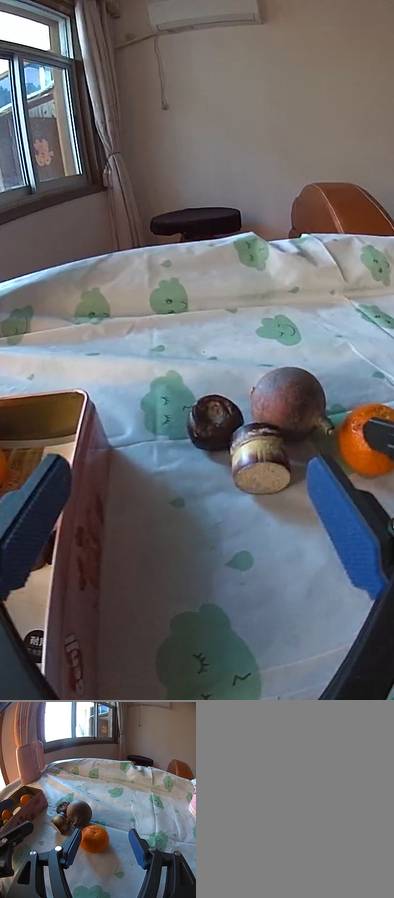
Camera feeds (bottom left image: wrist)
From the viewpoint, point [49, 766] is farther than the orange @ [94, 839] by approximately 32.0 cm.
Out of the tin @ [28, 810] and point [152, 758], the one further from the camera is point [152, 758].
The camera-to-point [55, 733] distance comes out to 98.5 cm.
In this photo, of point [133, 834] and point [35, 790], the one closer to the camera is point [133, 834].
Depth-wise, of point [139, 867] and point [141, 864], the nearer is point [141, 864].
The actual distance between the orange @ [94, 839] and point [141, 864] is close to 7.3 cm.
